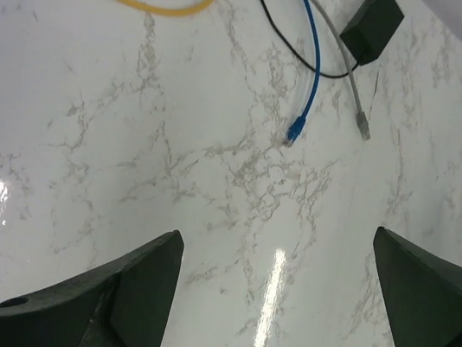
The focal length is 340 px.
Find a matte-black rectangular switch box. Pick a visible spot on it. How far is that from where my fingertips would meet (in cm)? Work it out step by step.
Where the fingertips would meet: at (276, 237), depth: about 14.9 cm
Matte-black rectangular switch box: at (366, 35), depth: about 47.7 cm
Ahead = object depth - fingertip depth = 47.7 - 14.9 = 32.8 cm
Right of the fingertips: about 12.4 cm
Down from the fingertips: about -24.5 cm
Total distance = sqrt(ahead^2 + right^2 + down^2) = sqrt(32.8^2 + 12.4^2 + (-24.5)^2) = 42.8 cm
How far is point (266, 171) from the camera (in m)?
0.425
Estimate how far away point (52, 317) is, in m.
0.065
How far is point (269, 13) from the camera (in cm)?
42.8
